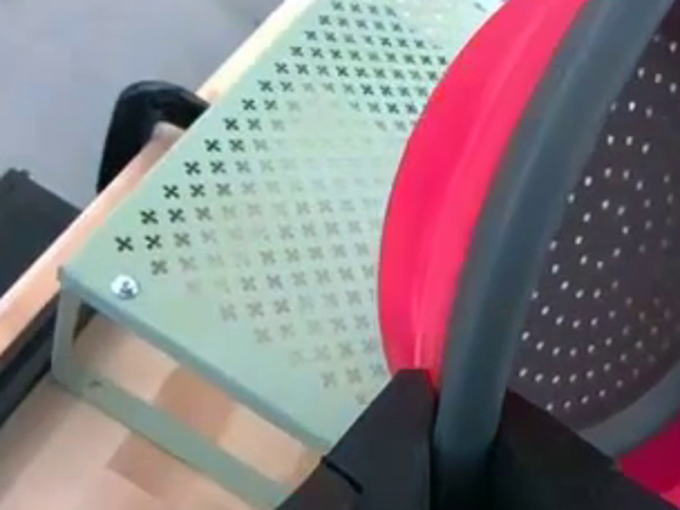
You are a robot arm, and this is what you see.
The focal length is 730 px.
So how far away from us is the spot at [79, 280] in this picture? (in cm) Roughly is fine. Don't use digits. Twenty-seven centimetres
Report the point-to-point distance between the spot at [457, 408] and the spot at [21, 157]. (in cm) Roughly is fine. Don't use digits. One hundred forty-four centimetres
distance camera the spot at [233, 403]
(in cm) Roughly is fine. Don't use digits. Forty-one centimetres
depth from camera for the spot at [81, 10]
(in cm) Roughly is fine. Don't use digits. One hundred fifty-nine centimetres
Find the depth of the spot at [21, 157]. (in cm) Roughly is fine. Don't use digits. One hundred thirty-eight centimetres
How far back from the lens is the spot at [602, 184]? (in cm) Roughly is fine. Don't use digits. Sixteen centimetres
